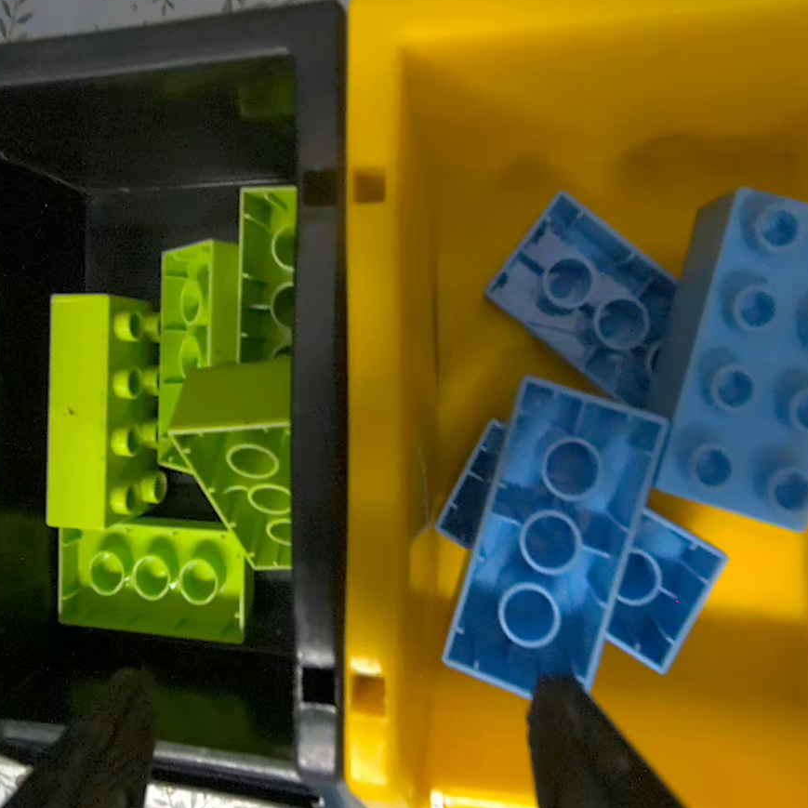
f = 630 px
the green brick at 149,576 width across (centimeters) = 3.5
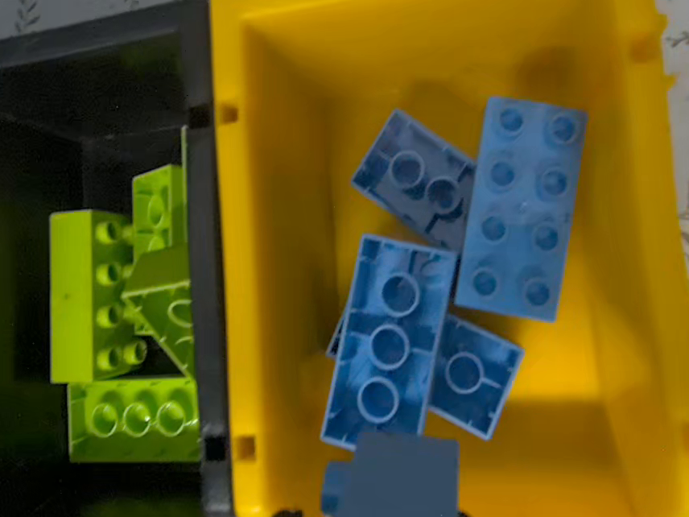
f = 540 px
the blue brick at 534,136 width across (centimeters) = 3.1
